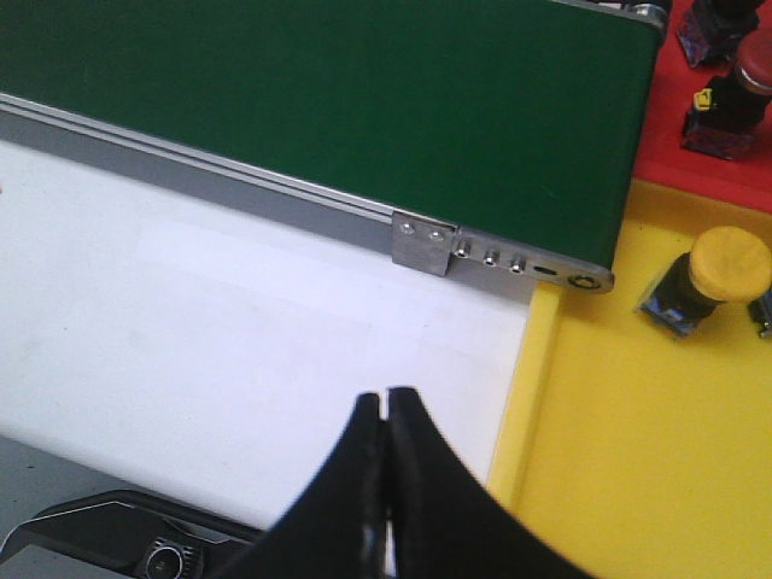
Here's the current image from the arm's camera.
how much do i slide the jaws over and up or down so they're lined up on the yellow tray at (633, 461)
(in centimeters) right by 13.1; down by 13.6
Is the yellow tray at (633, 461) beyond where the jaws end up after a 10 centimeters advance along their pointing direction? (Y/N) Y
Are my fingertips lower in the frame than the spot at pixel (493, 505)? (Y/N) N
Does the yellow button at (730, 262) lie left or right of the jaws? right
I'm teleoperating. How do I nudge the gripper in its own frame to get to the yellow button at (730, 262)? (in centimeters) right by 15.9; down by 2.2; forward by 16.9
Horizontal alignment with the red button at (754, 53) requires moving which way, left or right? right
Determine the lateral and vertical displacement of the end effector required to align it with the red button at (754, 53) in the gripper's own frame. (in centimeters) right by 19.4; up by 7.0
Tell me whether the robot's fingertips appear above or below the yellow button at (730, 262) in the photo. below
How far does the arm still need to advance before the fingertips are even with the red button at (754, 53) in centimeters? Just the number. 24.5
